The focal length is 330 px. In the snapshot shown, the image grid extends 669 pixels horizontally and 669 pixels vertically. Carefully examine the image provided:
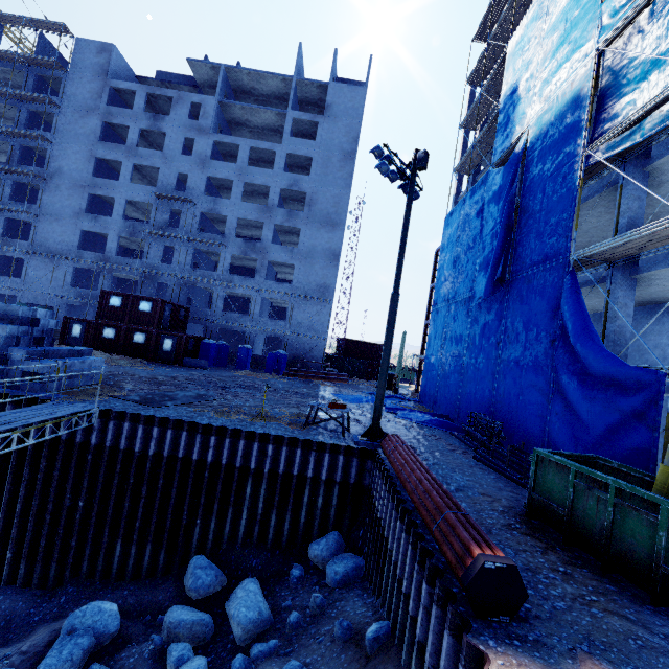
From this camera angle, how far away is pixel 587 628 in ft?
15.1

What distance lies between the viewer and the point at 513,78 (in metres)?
19.5

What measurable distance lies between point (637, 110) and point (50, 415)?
2016 centimetres

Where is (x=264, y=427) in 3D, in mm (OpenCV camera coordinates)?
(-2627, 3496, 12641)

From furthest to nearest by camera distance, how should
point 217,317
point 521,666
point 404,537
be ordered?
point 217,317 > point 404,537 > point 521,666

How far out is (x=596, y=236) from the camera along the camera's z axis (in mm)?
18078

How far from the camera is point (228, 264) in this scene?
35750mm

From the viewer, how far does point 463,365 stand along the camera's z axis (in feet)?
65.9

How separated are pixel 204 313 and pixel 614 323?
110 feet

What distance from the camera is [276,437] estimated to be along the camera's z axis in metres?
11.7

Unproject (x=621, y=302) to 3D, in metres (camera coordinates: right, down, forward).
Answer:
(10.32, -1.15, 12.03)

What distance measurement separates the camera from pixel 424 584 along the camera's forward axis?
18.3 ft

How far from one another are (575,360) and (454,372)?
33.6 feet

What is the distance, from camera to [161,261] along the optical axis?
3566 cm

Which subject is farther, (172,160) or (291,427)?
(172,160)

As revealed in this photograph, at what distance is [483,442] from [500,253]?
939cm

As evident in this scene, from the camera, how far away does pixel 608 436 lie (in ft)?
30.9

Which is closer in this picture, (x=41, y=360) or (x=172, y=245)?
(x=41, y=360)

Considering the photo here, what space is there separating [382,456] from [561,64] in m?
18.5

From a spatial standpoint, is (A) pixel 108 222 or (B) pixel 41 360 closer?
(B) pixel 41 360

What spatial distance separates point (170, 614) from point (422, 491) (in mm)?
8020

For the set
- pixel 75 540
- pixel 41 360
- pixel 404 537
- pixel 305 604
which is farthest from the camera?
pixel 41 360

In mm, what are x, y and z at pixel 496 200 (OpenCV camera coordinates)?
(8992, -7479, 18625)
